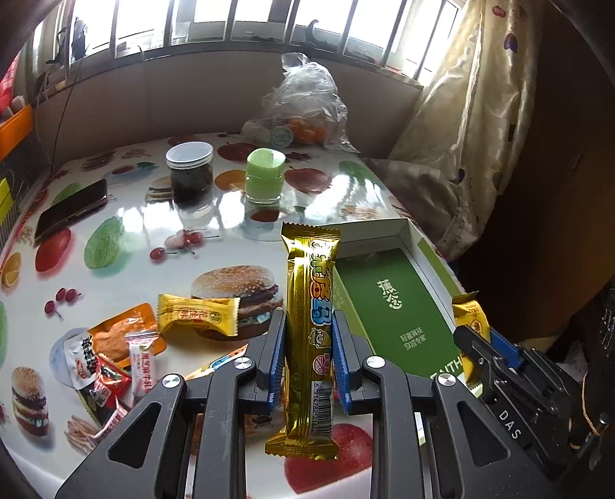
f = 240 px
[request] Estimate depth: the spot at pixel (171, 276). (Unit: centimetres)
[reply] Depth: 22.3 centimetres.
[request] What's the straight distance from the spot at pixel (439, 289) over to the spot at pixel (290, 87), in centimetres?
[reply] Best guess: 42.1 centimetres.
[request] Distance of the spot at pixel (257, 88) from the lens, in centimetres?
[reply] Close to 44.0 centimetres.
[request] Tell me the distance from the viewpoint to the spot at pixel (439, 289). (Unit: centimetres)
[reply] 27.1 centimetres from the camera.
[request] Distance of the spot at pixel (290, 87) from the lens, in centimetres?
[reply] Roughly 35.7 centimetres.
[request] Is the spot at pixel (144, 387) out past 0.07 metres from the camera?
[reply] yes
